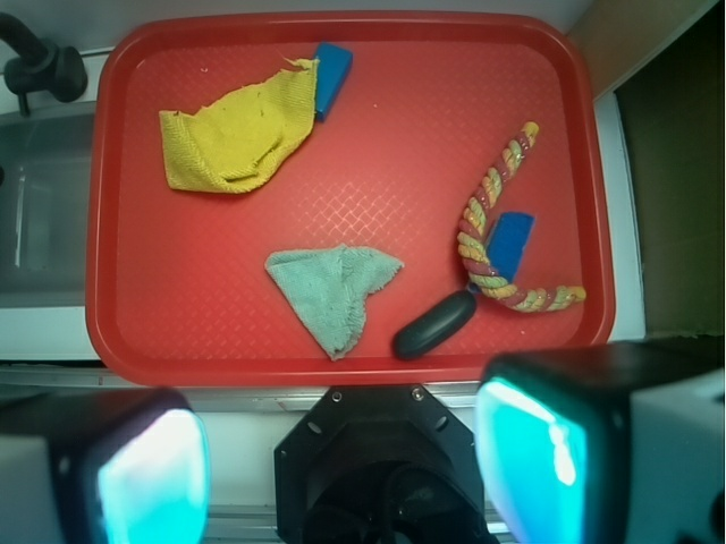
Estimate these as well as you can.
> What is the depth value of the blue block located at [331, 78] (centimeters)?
29.1cm
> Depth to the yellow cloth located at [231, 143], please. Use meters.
0.288m
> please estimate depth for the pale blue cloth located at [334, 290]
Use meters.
0.275m
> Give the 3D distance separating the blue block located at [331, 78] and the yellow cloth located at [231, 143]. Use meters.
0.094m
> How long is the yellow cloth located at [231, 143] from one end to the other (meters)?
0.125m
